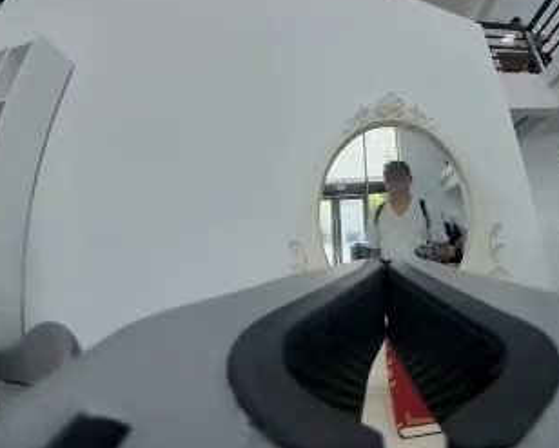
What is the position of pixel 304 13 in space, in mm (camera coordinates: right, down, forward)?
(42, -838, 911)

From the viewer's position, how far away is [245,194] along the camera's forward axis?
89.1 centimetres

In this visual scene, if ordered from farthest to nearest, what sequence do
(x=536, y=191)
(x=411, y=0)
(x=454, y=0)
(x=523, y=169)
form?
(x=454, y=0) > (x=536, y=191) > (x=411, y=0) > (x=523, y=169)

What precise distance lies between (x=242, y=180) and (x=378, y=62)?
2.056 ft

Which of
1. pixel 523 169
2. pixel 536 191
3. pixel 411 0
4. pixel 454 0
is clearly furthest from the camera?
pixel 454 0

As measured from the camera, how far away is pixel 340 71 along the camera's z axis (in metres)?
0.841

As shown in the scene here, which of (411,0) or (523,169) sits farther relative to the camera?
(411,0)

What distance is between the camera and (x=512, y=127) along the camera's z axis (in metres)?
0.687

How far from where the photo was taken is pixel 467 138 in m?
0.715

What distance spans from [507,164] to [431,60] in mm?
484

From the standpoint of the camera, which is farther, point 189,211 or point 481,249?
point 189,211

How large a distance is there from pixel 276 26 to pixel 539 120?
383.9 centimetres

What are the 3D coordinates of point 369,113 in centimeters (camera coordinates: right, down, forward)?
(26.8, -33.9, 77.4)

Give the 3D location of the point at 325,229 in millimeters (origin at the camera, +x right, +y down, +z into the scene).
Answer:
(131, 18, 815)

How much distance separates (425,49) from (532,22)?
11.581 feet

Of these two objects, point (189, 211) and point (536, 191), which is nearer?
point (189, 211)

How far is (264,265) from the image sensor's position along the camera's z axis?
0.857 metres

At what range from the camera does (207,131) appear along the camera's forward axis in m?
0.955

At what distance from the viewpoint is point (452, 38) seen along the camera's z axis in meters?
0.751

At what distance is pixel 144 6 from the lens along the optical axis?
3.826 feet

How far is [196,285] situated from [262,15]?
104.2 cm

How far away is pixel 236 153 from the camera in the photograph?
0.914 meters

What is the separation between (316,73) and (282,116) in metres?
0.204
